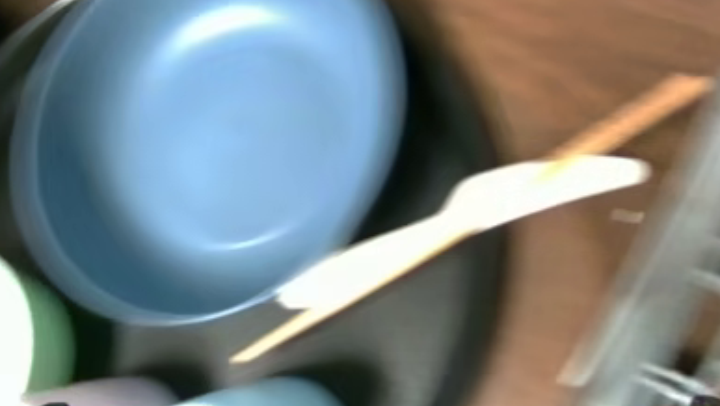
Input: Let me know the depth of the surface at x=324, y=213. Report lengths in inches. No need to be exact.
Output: 12 in
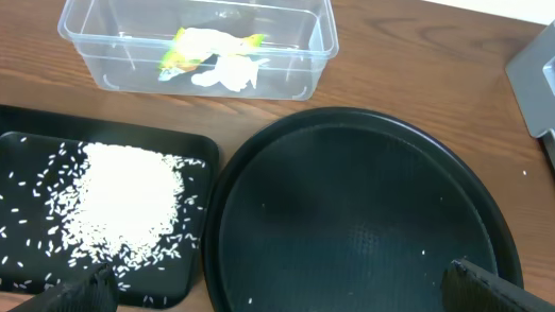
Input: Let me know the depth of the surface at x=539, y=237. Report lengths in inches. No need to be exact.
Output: 17 in
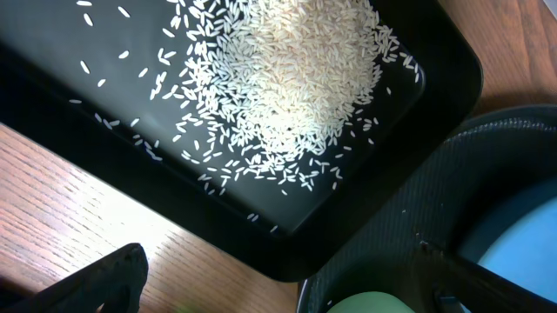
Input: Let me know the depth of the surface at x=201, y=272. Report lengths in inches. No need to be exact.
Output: 9 in
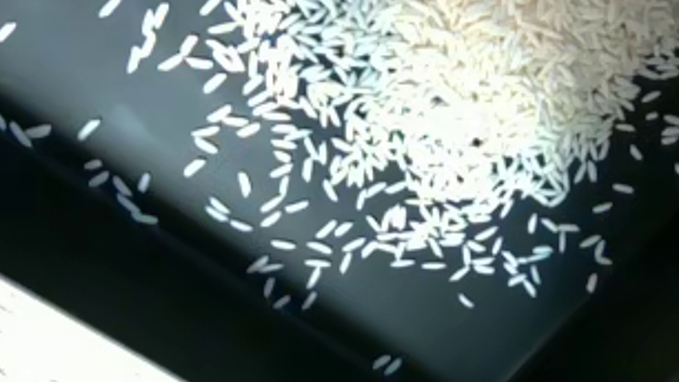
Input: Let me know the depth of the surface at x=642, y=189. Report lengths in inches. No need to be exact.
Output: 8 in
